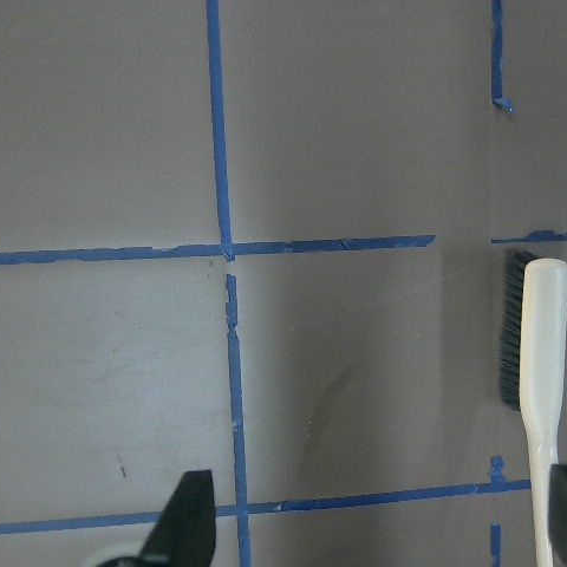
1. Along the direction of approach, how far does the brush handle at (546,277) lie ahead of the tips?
30.3 cm
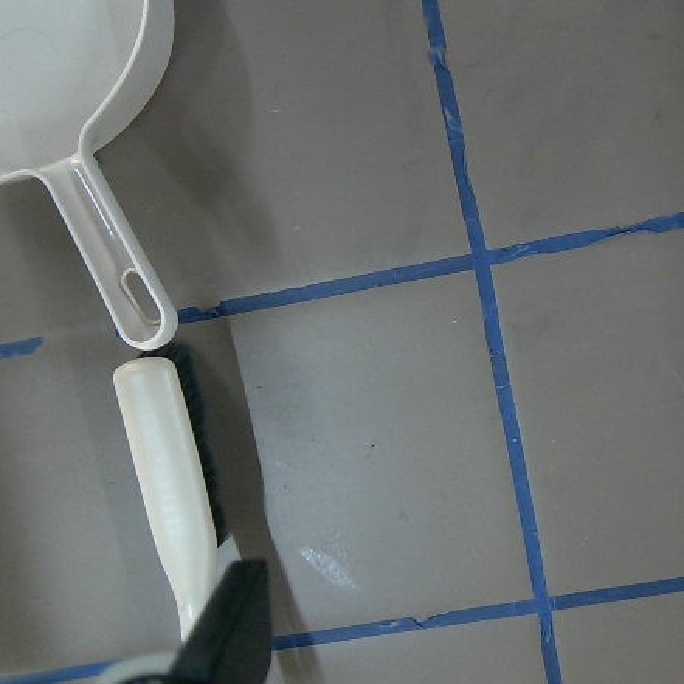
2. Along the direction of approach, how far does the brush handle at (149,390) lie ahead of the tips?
27.8 cm
